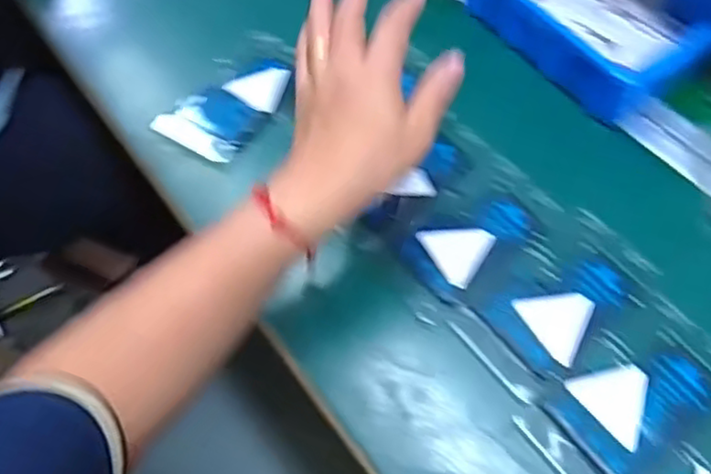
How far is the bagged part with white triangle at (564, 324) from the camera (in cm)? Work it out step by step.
Edges: (513, 352), (609, 261)
True size ≈ 8.7 cm
Apparent size = sqrt((609 - 513)^2 + (352 - 261)^2) = 132 px
Focal length ≈ 690 px
Distance = focal length * true size / apparent size = 690 * 8.7 / 132 = 45.5 cm
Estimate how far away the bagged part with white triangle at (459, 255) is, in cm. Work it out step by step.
Edges: (418, 280), (516, 201)
True size ≈ 8.9 cm
Apparent size = sqrt((516 - 418)^2 + (280 - 201)^2) = 126 px
Distance = focal length * true size / apparent size = 690 * 8.9 / 126 = 48.7 cm
